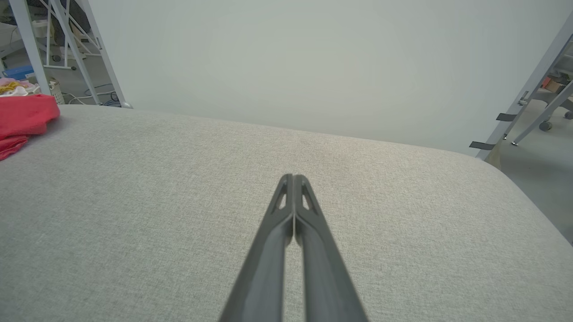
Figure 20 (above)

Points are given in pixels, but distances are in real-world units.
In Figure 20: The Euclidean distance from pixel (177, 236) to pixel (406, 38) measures 602 mm.
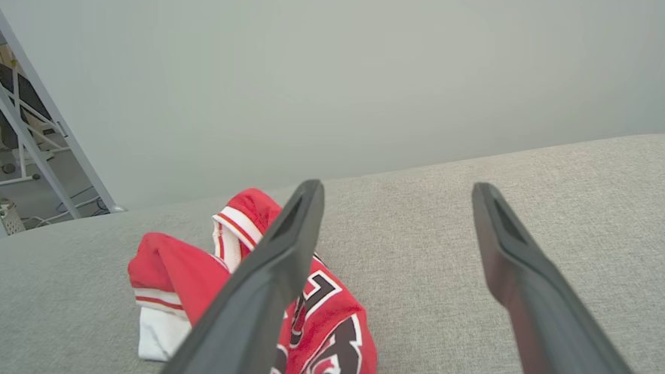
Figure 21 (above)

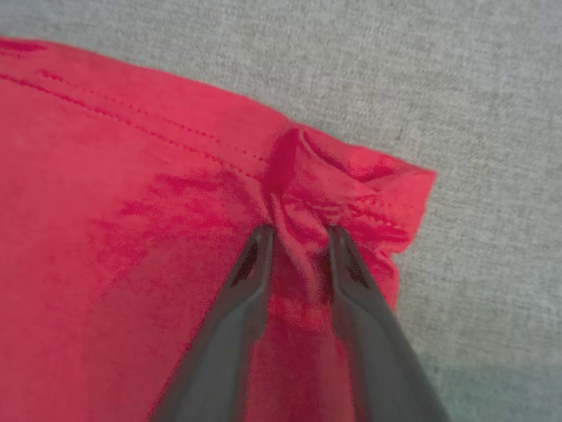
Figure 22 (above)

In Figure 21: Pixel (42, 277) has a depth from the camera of 451 mm.
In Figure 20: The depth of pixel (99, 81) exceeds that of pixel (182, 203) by 1329 mm.
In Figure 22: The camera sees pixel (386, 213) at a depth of 92 mm.
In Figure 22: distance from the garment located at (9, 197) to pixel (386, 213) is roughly 110 mm
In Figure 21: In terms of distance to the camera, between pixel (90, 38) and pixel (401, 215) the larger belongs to pixel (90, 38).
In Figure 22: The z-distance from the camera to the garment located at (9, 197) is 103 mm.
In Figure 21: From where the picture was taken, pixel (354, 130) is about 689 mm away.
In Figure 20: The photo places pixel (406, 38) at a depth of 501 mm.
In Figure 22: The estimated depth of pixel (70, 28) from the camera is 104 mm.
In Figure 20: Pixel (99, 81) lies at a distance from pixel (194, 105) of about 1458 mm.
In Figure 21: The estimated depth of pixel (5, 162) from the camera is 2435 mm.
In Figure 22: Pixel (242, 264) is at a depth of 83 mm.
